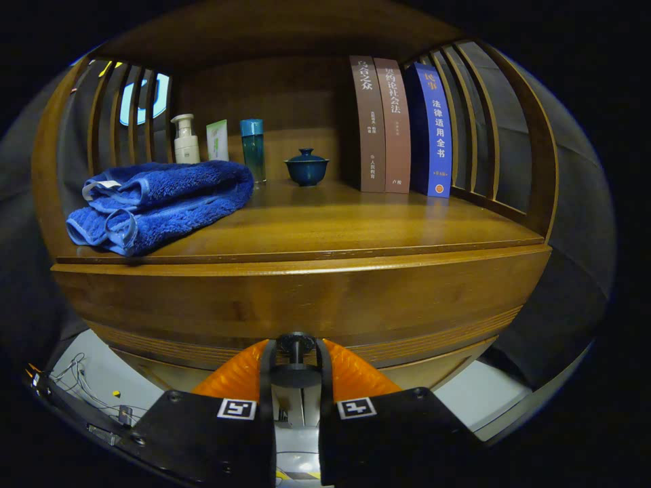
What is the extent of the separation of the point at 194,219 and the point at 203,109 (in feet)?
1.288

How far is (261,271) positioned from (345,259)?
0.048m

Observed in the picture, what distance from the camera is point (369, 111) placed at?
9.74 inches

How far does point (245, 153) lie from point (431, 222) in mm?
307

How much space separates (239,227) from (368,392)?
159 mm

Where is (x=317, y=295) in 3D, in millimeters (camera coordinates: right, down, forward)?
(-4, 32, 120)

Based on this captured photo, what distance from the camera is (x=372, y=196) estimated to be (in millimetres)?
278

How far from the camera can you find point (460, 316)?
14.3 centimetres

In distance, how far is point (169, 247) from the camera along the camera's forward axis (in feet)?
0.434

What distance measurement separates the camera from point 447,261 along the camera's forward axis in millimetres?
125

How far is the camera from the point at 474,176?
0.869 feet

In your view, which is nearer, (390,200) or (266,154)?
(390,200)

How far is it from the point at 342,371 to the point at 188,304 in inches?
3.98

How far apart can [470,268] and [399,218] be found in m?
0.083

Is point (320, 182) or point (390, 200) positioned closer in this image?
point (390, 200)

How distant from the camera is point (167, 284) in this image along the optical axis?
10.7 cm

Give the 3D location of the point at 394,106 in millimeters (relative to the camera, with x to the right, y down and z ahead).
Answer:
(104, -221, 241)

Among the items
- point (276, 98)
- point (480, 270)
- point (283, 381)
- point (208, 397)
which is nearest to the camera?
point (208, 397)

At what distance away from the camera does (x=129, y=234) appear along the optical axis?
9.8 cm

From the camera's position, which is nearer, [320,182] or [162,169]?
[162,169]

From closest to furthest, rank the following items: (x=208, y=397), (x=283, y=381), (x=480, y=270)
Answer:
(x=208, y=397) < (x=283, y=381) < (x=480, y=270)

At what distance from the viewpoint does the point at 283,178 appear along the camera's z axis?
440mm

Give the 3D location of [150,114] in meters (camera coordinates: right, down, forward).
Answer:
(-0.305, -0.285, 0.235)
